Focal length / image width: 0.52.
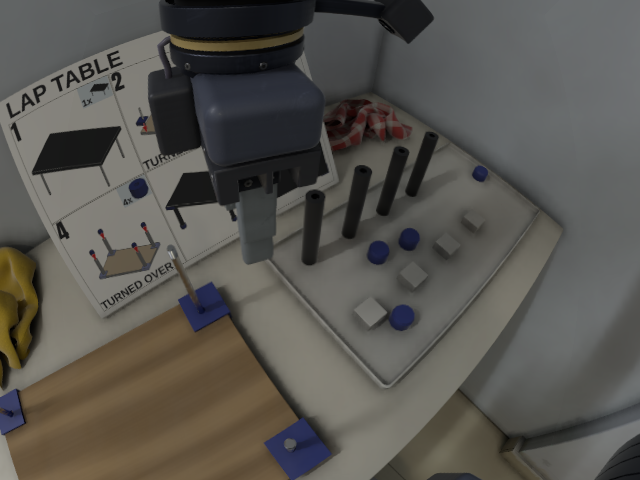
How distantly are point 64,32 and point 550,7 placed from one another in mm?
714

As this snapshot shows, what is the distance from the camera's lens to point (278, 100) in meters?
0.112

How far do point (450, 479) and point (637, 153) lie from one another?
1.844 feet

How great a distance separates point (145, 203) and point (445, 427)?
1199 millimetres

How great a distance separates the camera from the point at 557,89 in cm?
43.2

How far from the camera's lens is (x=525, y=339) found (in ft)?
2.480

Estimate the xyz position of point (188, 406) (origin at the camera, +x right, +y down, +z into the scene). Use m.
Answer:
(-0.141, 0.178, 0.306)

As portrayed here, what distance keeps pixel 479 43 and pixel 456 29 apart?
56 mm

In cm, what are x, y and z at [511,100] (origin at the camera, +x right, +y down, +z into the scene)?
(36.1, -26.3, 51.7)

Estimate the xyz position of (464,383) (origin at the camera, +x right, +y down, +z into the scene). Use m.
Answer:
(0.536, 0.533, 1.075)

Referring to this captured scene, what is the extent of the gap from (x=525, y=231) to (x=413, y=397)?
14.14 inches

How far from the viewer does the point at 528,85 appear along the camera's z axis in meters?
0.473

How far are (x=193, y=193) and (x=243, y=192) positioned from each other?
0.276m

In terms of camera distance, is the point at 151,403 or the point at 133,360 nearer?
the point at 151,403

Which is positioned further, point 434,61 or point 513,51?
point 434,61

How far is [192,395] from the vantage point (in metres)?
0.314

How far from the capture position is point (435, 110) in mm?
669

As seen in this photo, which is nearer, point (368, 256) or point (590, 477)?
point (368, 256)

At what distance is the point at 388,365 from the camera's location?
367 millimetres

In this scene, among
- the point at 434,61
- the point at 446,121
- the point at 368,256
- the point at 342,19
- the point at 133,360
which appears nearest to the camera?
the point at 133,360

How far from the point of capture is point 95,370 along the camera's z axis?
1.021ft

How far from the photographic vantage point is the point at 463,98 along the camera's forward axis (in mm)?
598

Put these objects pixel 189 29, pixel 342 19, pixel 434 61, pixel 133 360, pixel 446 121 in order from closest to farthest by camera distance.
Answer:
1. pixel 189 29
2. pixel 133 360
3. pixel 342 19
4. pixel 434 61
5. pixel 446 121
